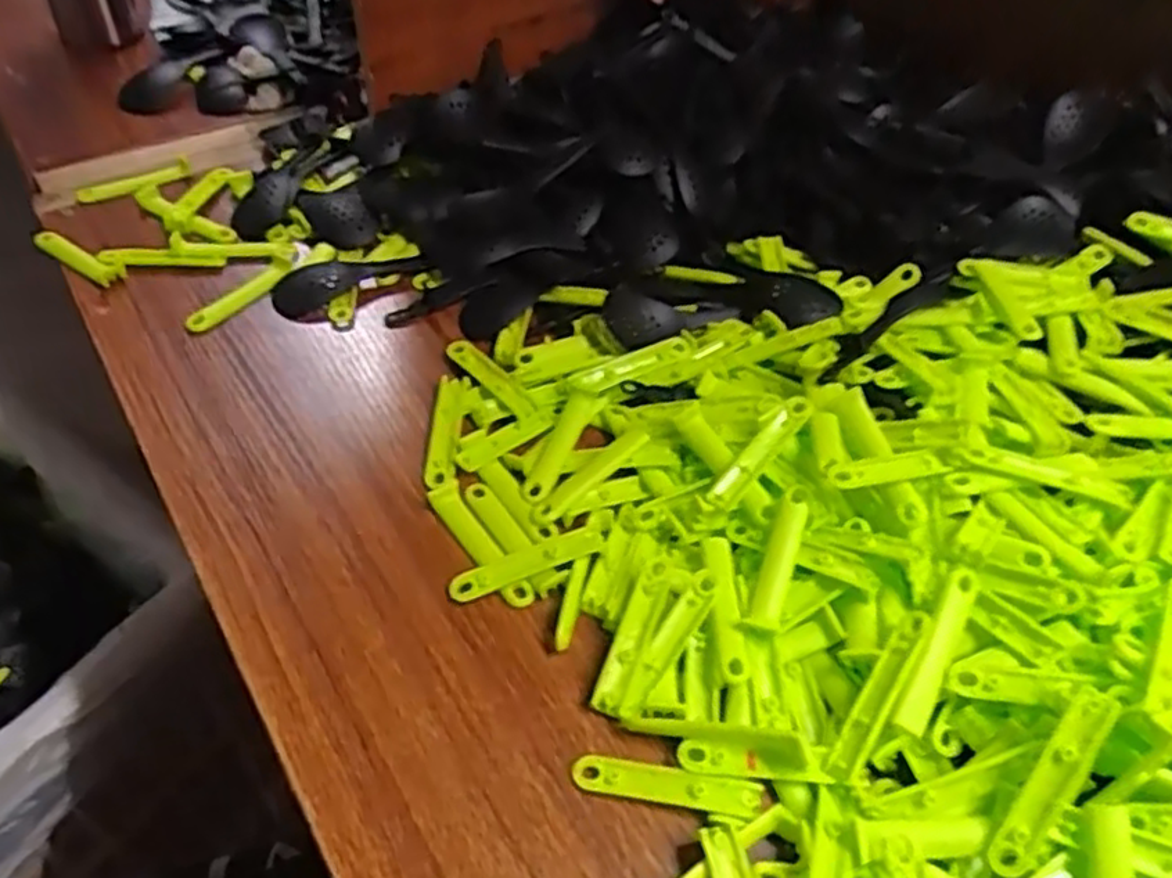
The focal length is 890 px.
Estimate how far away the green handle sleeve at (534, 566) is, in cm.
42.4
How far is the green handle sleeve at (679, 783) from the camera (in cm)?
36.2
